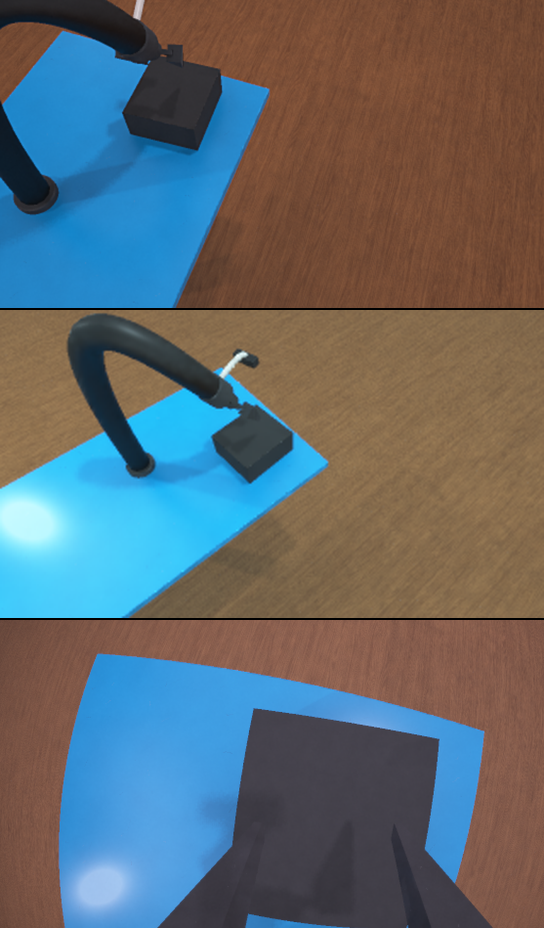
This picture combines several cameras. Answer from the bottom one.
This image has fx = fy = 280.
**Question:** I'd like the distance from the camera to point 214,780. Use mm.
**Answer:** 333 mm

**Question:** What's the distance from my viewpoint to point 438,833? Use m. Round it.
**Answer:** 0.29 m

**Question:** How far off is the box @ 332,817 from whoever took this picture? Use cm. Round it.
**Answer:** 23 cm

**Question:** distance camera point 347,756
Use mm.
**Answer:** 226 mm

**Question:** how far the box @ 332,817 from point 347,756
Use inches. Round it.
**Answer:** 2 in

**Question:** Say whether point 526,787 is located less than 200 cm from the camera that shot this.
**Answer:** yes

